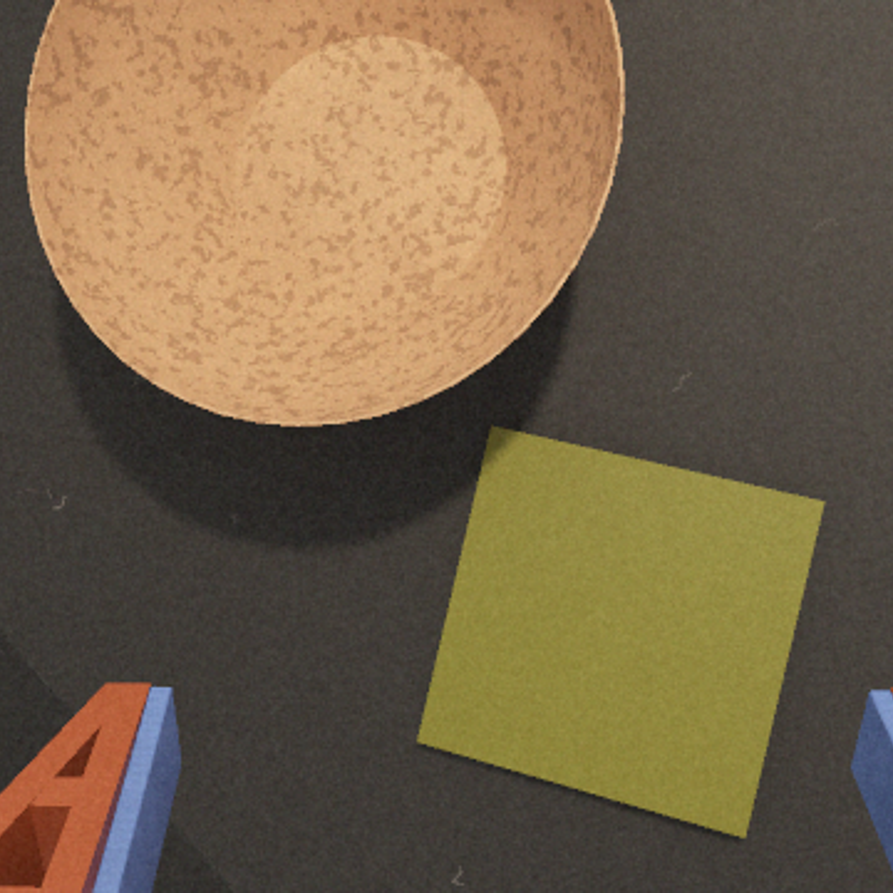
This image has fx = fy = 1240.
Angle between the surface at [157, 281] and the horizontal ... 56 degrees
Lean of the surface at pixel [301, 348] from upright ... 39 degrees
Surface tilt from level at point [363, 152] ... 0 degrees
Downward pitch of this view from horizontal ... 78 degrees
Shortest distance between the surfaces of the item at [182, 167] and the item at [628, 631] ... 4 centimetres
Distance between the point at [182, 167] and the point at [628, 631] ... 20 centimetres
